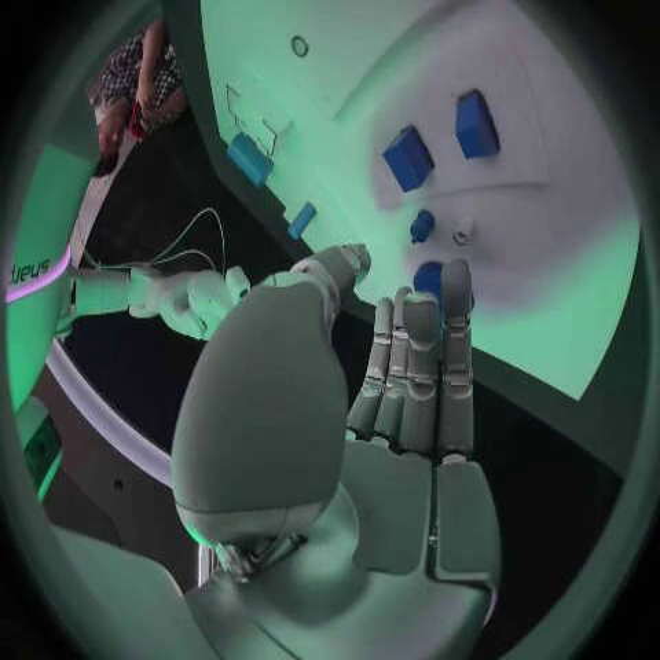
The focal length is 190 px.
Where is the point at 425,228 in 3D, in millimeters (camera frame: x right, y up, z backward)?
(65, 56, -113)

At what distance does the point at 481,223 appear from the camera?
8.3cm

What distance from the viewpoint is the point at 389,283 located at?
24.3 cm

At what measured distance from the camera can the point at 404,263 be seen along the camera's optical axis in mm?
181

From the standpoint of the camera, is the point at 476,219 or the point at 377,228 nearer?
the point at 476,219

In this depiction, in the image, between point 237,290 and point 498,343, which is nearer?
point 498,343

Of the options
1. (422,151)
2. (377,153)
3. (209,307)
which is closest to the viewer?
(422,151)

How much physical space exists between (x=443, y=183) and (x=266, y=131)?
151mm

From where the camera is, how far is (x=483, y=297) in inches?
4.92

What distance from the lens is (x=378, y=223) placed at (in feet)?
0.529

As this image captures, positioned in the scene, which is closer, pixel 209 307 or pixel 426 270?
pixel 426 270

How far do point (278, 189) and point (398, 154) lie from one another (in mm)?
247

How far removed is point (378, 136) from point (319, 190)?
110mm

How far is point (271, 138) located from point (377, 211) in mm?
111

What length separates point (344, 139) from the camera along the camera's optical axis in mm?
109

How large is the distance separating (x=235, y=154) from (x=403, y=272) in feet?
0.787

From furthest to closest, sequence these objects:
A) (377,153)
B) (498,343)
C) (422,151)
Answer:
1. (498,343)
2. (377,153)
3. (422,151)

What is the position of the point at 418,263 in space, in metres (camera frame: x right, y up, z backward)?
(0.083, 0.051, -0.163)

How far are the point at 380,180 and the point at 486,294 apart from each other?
4.39 inches

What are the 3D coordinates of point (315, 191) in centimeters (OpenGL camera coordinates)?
(-1.9, 12.8, -19.3)

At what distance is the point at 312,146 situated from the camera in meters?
0.136

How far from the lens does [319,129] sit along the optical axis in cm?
11.5

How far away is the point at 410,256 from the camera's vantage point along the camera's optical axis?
16.6 centimetres
